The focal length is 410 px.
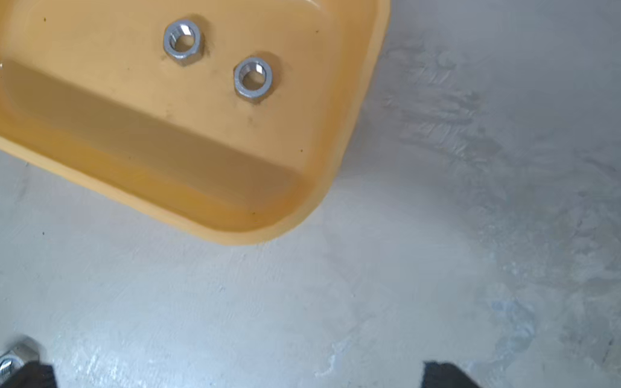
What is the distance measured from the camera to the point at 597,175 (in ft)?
0.891

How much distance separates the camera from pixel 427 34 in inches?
10.55

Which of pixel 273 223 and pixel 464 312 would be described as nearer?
pixel 273 223

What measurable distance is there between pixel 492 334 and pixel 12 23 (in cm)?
35.6

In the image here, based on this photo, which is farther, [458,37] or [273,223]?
[458,37]

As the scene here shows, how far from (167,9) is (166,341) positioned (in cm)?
20.1

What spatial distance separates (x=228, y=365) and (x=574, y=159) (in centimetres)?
23.6

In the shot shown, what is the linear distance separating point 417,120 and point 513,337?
0.418ft

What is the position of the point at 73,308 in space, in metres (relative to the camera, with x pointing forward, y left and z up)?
(0.246, 0.153, -0.069)

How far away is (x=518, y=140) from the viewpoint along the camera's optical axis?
269 millimetres

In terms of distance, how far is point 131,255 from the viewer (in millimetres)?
250

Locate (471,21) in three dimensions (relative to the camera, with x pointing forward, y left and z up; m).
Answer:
(0.270, -0.098, 0.102)

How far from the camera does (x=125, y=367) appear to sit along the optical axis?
0.810 ft

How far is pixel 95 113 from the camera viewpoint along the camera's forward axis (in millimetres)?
247

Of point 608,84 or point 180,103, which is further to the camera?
point 608,84

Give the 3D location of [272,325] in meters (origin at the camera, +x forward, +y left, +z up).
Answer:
(0.255, 0.025, -0.074)

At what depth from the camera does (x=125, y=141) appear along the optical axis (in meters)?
0.248

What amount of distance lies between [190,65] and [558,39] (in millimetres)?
229

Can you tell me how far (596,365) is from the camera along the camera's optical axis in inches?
10.50

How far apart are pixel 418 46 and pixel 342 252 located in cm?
13.0

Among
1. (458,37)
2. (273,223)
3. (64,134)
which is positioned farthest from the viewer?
(458,37)

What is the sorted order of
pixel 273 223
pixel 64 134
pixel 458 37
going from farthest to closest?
pixel 458 37 > pixel 64 134 > pixel 273 223

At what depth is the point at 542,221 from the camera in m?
0.268
